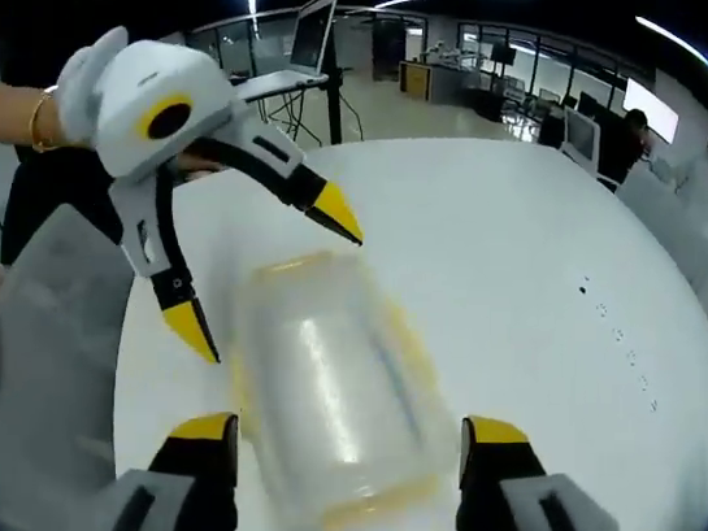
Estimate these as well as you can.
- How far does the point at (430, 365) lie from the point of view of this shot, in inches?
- 8.7 inches.
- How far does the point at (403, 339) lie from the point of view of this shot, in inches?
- 9.5 inches.
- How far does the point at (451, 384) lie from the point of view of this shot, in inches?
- 8.2 inches.
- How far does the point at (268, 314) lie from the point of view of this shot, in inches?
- 10.2 inches.
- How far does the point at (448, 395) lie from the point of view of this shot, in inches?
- 8.0 inches.
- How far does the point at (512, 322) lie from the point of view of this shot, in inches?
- 9.8 inches.
